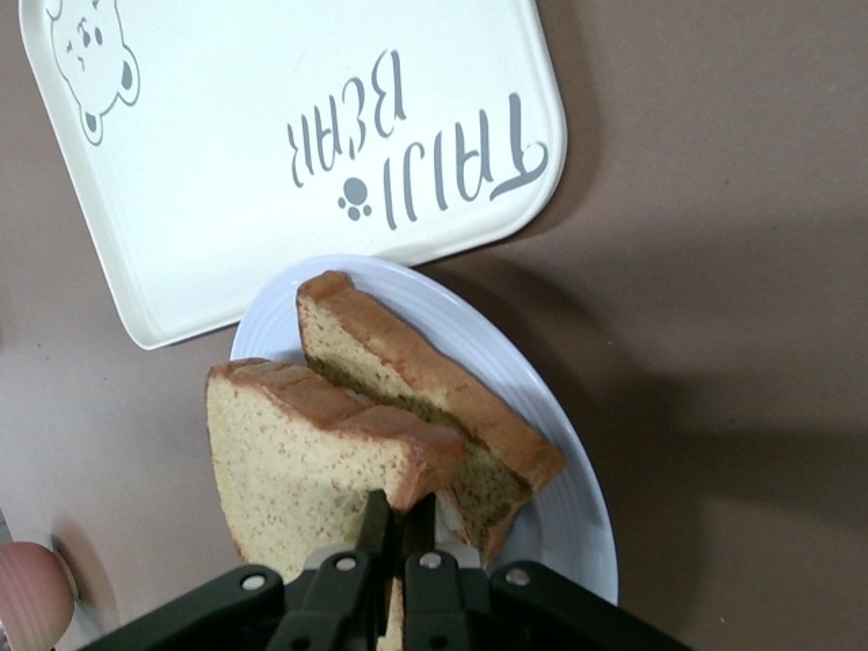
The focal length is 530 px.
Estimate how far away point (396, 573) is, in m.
0.145
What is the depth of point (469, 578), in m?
0.117
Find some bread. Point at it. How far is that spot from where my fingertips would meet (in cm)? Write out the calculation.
Where the fingertips would meet: at (402, 518), depth: about 16.4 cm
Bread: at (357, 342), depth: about 19.3 cm
Ahead = object depth - fingertip depth = 19.3 - 16.4 = 2.9 cm
Right of the fingertips: about -1.8 cm
Down from the fingertips: about -5.4 cm
Total distance = sqrt(ahead^2 + right^2 + down^2) = sqrt(2.9^2 + (-1.8)^2 + (-5.4)^2) = 6.4 cm
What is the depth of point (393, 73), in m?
0.211
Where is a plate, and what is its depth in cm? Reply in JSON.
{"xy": [562, 529], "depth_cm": 18.3}
